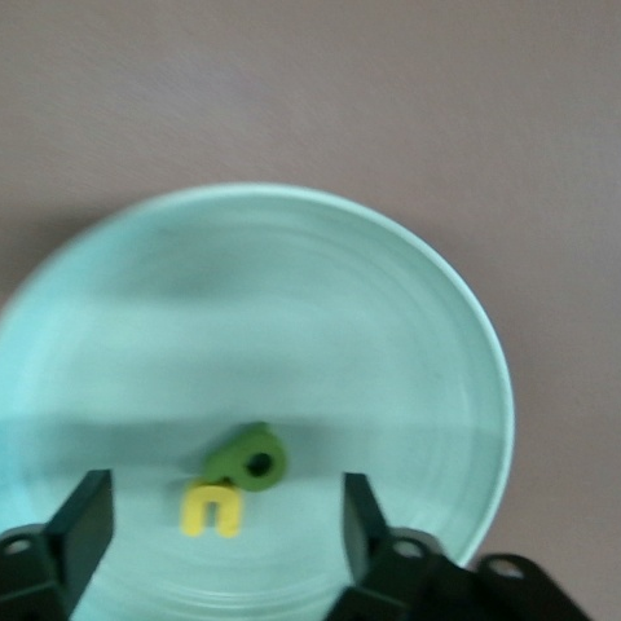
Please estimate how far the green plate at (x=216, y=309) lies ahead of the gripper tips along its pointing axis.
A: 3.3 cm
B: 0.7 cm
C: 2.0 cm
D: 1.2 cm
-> A
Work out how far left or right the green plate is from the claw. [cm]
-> 0.7 cm to the left
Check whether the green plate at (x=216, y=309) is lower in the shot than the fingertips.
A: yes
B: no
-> B
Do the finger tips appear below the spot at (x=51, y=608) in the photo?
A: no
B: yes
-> A
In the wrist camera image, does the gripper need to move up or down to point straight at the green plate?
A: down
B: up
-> B
